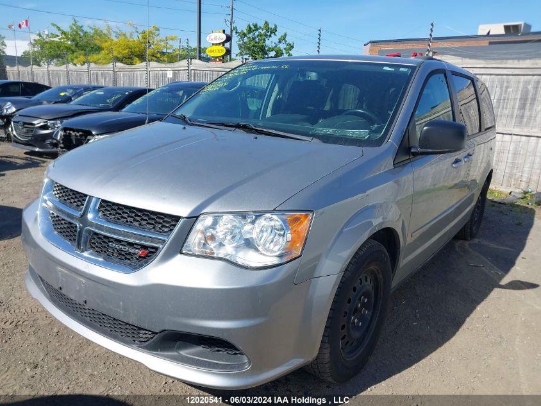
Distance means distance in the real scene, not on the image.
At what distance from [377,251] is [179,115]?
1963mm

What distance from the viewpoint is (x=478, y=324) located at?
11.2ft

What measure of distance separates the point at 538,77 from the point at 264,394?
7.93 metres

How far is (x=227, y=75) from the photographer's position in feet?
12.9

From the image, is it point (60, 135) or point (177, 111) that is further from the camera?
point (60, 135)

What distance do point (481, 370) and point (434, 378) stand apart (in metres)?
0.37

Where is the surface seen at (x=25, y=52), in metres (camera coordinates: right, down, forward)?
(-38.22, -23.38, 67.15)

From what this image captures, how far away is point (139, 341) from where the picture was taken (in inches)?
81.8

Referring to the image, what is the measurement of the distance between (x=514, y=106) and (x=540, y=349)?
20.6 feet

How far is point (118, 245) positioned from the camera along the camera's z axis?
80.9 inches

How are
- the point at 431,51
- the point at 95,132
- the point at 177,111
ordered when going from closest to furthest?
the point at 177,111 → the point at 95,132 → the point at 431,51

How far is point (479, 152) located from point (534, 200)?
158 inches

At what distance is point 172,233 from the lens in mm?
1942

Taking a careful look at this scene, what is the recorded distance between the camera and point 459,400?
2528mm

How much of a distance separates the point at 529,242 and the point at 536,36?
3353 centimetres

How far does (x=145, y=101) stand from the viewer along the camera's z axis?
7.87 meters

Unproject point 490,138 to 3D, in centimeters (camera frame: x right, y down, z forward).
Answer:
(245, -72, 479)

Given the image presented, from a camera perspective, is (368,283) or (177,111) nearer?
(368,283)

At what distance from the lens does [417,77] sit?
3112mm

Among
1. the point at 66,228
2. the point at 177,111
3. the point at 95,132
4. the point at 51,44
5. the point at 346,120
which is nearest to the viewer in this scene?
the point at 66,228

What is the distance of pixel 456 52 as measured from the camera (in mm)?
25242

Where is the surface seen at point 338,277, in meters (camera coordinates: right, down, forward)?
(0.34, 0.37, 2.11)

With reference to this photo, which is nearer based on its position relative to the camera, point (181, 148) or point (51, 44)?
point (181, 148)
